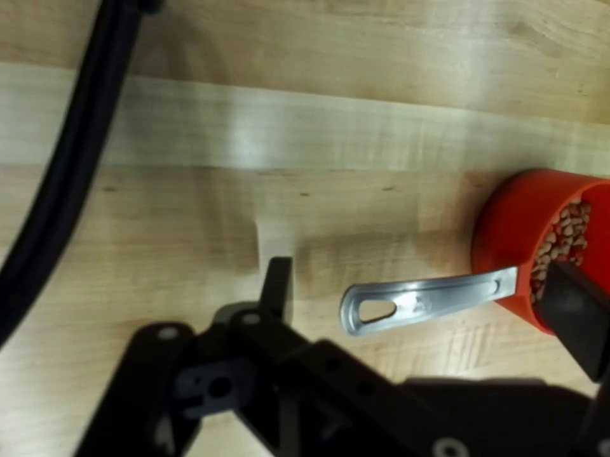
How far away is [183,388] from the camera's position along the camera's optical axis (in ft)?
0.343

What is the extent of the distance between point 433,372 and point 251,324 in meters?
0.143

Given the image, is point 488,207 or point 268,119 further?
point 488,207

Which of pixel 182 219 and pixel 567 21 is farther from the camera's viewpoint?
pixel 567 21

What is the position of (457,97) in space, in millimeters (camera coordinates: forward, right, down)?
(186, 62, -53)

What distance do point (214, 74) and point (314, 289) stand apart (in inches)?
3.43

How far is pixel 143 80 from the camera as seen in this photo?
0.463 feet

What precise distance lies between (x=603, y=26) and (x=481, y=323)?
0.152 m

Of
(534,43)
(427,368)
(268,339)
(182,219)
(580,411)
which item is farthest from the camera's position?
(427,368)

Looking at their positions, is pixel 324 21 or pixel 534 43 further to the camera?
pixel 534 43

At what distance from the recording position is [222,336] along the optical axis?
0.380ft

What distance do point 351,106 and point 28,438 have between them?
6.23 inches

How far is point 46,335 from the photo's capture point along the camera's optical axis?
15.4 cm

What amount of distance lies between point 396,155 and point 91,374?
0.134 meters

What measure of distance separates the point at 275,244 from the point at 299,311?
0.031 meters

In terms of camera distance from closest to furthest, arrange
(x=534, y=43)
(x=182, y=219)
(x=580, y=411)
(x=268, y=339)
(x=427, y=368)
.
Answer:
(x=580, y=411), (x=268, y=339), (x=182, y=219), (x=534, y=43), (x=427, y=368)

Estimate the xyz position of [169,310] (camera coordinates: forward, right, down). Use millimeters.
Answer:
(165, -47, 29)

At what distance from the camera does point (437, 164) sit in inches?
7.50

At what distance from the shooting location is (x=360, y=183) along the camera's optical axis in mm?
179

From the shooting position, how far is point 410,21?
17.1 cm

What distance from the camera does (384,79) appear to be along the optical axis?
17.1 cm

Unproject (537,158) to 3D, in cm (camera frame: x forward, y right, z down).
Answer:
(21.4, 11.0, -3.3)

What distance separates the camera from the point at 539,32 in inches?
7.61
